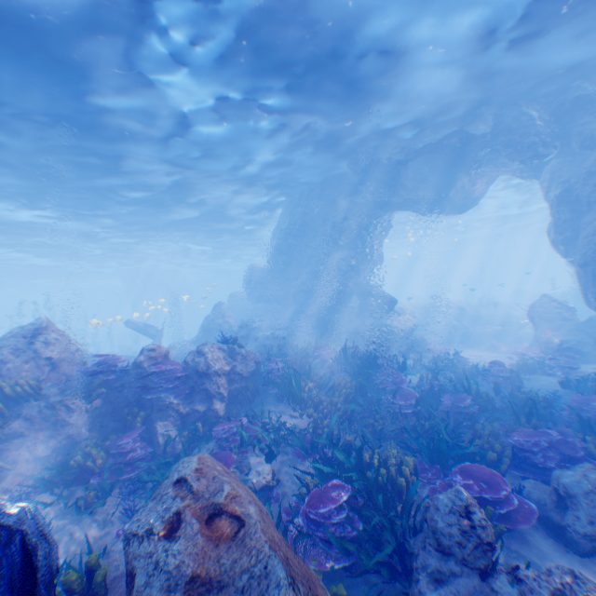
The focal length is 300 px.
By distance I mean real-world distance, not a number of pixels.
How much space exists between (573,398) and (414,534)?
7982mm

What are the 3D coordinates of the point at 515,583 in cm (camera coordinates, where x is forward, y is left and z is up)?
(372, -271, -356)

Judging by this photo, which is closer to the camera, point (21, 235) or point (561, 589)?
point (561, 589)

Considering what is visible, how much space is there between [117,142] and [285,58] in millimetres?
8975

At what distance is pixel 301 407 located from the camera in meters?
9.68

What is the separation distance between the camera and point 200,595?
9.25 ft

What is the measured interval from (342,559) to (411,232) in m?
32.7

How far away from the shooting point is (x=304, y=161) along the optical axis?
58.0 feet

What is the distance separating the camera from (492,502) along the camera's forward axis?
5613 mm

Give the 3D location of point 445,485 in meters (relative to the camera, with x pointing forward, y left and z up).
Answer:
(6.23, -3.09, -3.93)

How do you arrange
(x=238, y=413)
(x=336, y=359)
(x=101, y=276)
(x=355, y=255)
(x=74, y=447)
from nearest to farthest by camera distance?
(x=74, y=447), (x=238, y=413), (x=336, y=359), (x=355, y=255), (x=101, y=276)

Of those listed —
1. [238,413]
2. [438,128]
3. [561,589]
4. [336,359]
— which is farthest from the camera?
[438,128]

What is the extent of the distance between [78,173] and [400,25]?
17034 millimetres

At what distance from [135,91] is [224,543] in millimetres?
13869

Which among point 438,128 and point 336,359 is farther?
point 438,128

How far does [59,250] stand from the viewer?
107ft

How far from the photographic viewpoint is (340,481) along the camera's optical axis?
605 cm

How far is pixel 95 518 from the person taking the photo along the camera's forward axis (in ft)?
21.3

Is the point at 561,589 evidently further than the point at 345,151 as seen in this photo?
No

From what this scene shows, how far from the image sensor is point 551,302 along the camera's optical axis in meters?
17.7

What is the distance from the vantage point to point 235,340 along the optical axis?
1107cm

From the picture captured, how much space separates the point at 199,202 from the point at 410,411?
2028 centimetres

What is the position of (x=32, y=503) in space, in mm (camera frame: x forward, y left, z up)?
(3240, 2891, -2233)
